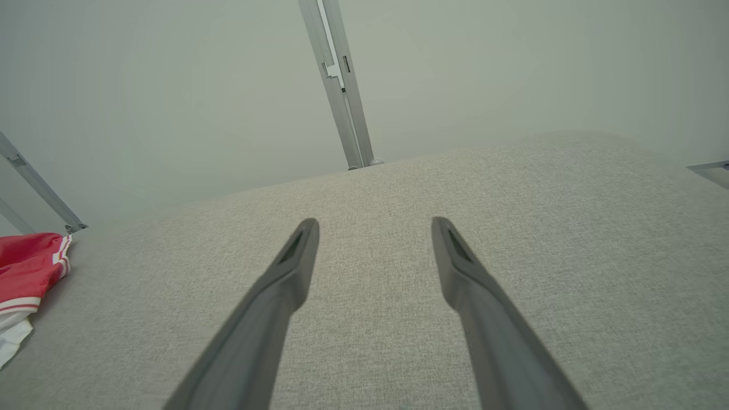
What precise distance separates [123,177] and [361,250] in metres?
0.93

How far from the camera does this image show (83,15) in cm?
59.8

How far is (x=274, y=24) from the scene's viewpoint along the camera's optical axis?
0.60 metres

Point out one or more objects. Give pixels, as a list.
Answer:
- garment (28, 273)

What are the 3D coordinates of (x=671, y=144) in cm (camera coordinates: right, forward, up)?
(79.7, 68.0, 15.1)

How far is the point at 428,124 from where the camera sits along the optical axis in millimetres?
704

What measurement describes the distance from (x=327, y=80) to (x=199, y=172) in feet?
1.54

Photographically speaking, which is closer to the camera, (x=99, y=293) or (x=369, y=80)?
(x=99, y=293)

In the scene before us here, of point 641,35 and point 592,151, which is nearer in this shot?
point 592,151

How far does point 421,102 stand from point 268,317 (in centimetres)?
68.3

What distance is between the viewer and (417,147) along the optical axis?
0.74 meters

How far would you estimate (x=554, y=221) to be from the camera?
0.859 feet

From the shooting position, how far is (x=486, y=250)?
0.819ft

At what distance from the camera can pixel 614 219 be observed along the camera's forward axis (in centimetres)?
24.9

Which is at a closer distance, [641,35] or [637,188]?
[637,188]

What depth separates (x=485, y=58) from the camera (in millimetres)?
607

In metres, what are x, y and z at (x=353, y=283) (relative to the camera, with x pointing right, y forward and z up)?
(-0.008, 0.249, -0.071)

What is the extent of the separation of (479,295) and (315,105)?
0.69 meters
